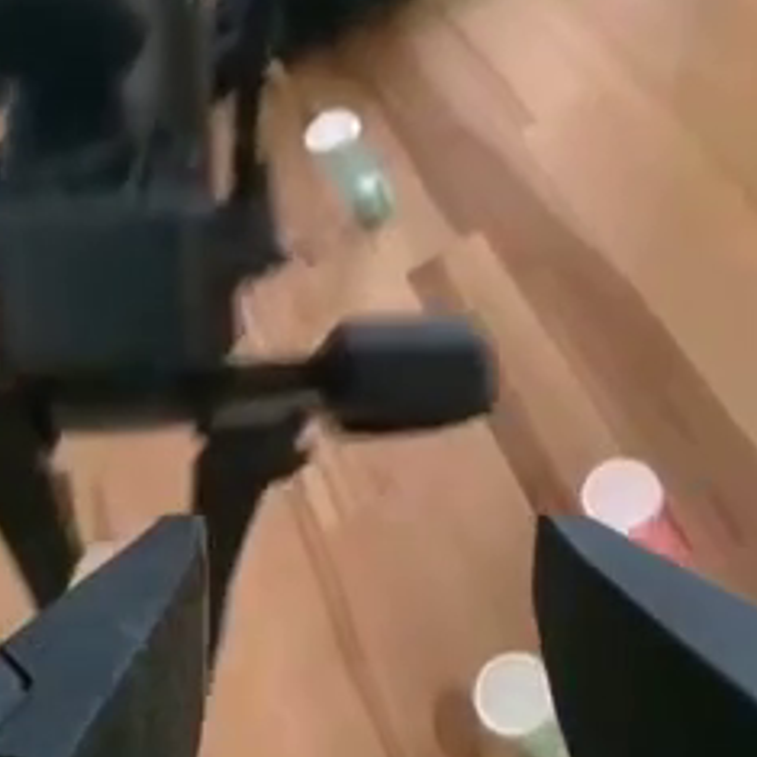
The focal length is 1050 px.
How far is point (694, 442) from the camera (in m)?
0.420
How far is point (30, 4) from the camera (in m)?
0.207
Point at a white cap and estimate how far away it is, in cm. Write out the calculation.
Position in the image: (513, 694)
Endpoints: (501, 654), (522, 735)
Size in the image = √((522 − 501)² + (735 − 654)²) = 84 px
True size ≈ 2.6 cm
Depth = focal length × true size ÷ size in the image = 1050 × 2.6 ÷ 84 = 32.5 cm
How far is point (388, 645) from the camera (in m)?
0.430
